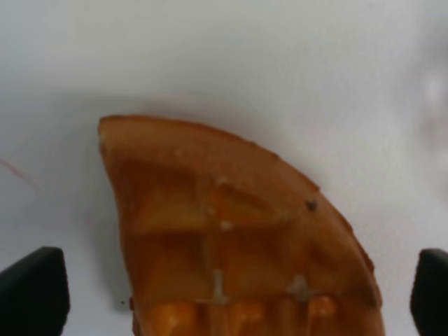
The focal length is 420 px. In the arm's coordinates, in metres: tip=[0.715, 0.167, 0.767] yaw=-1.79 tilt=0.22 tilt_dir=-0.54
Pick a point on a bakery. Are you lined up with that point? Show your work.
Bakery: at (231, 239)
Going straight down, the gripper lands at: (239, 273)
Gap right in the picture ≈ -0.003 m
Gap up in the picture ≈ 0.015 m
Picture right, in the arm's axes = (cos(yaw), sin(yaw)) = (cos(-1.79), sin(-1.79)) = (-0.217, -0.976)
Picture up, in the arm's axes = (-sin(yaw), cos(yaw)) = (0.976, -0.217)
Move = gap right × picture right + gap up × picture up = -0.003 × (-0.217, -0.976) + 0.015 × (0.976, -0.217) = (0.015, 0.000) m
New position = tip + move = (0.715, 0.167) + (0.015, 0.000) = (0.730, 0.167) m
Distance to move = √(0.015² + 0.000²) = 0.015 m
Lined up (within 0.02 m)? 0.015 < 0.02, so yes
